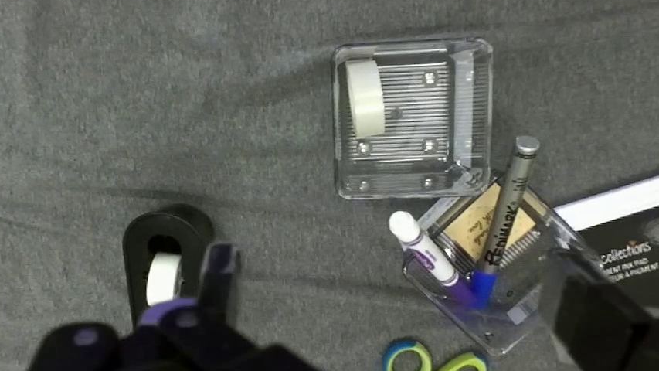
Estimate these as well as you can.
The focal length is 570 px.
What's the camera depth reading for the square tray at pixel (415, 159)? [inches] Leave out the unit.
18.0

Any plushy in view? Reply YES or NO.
NO.

